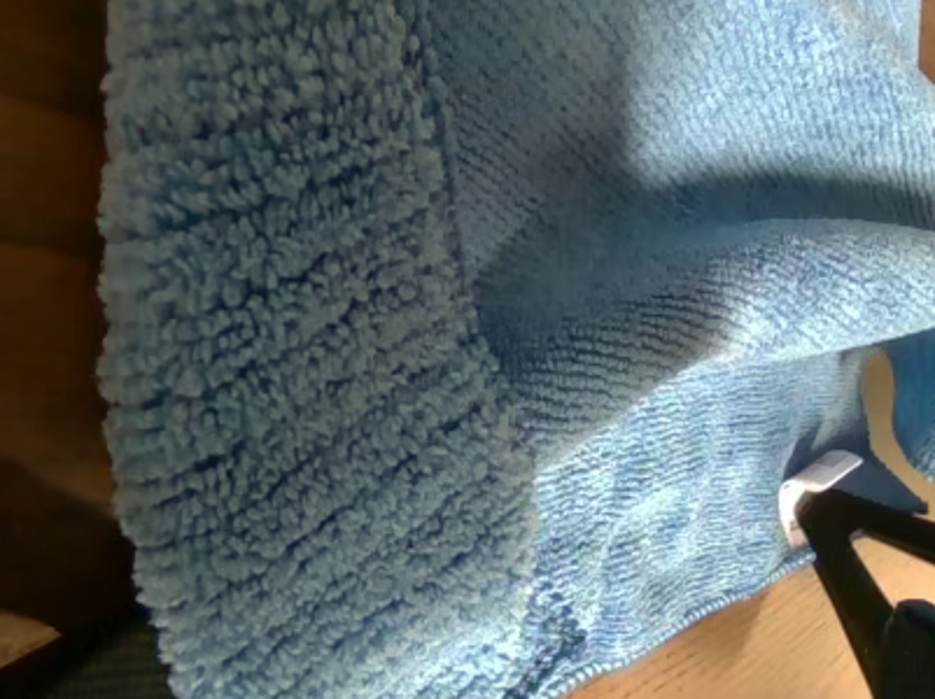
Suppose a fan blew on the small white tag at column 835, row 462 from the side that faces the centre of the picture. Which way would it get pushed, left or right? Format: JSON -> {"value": "right"}
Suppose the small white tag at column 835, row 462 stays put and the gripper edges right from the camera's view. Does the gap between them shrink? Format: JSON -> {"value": "yes"}
